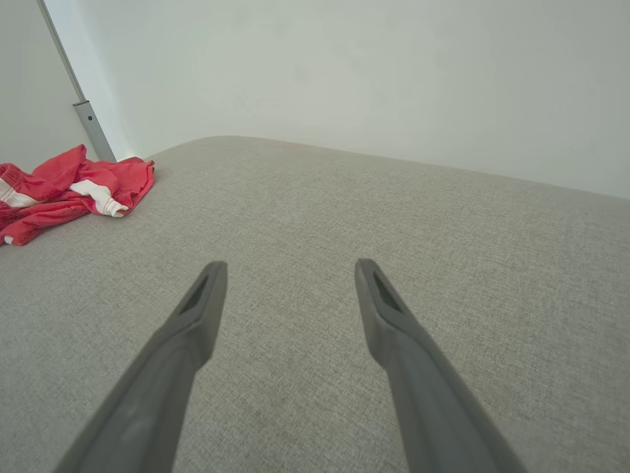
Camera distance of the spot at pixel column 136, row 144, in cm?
98.0 centimetres

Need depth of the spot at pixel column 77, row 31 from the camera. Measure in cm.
81.1 centimetres

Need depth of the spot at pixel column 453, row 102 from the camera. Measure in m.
0.466 metres

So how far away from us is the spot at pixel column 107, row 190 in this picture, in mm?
315 millimetres

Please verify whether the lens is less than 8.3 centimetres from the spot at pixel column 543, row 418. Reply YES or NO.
NO

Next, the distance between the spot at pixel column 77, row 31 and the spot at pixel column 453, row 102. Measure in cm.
93.2 centimetres

